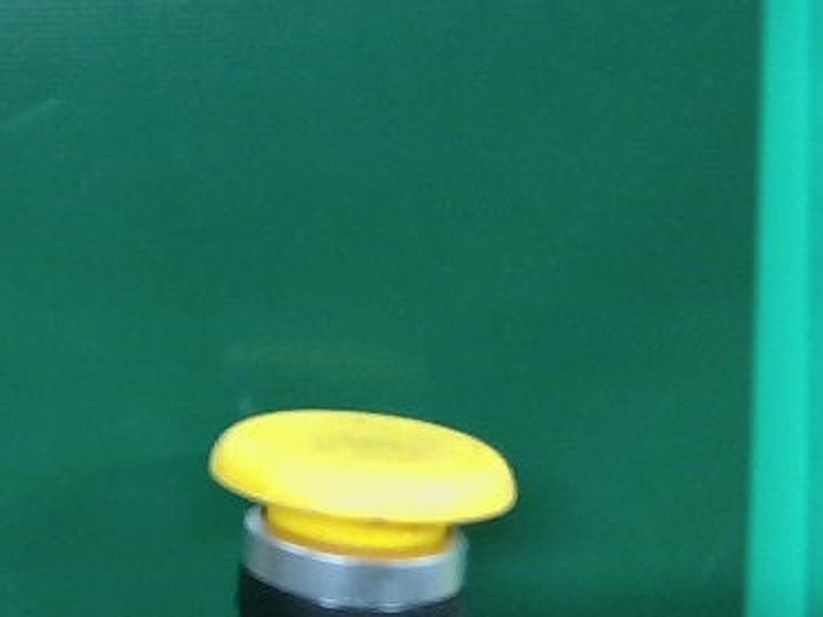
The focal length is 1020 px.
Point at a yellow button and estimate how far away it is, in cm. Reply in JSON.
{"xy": [374, 485], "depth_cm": 13.9}
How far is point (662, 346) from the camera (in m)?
0.163
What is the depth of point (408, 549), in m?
0.139
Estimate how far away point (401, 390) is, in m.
0.163
